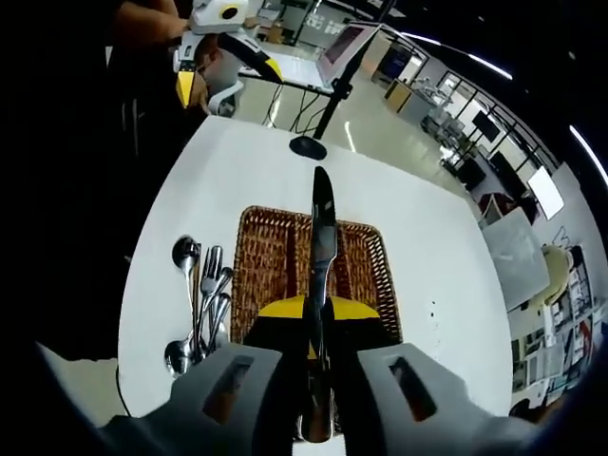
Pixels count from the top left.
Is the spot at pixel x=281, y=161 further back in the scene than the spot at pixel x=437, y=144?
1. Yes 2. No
2. No
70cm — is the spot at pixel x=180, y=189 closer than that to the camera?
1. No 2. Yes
2. Yes
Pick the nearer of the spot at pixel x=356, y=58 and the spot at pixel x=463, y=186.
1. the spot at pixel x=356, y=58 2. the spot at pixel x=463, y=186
1. the spot at pixel x=356, y=58
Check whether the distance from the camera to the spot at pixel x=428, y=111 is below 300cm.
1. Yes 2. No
2. No
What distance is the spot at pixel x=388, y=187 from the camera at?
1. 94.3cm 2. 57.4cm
2. 57.4cm
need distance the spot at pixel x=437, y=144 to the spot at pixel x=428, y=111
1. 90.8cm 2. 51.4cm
1. 90.8cm
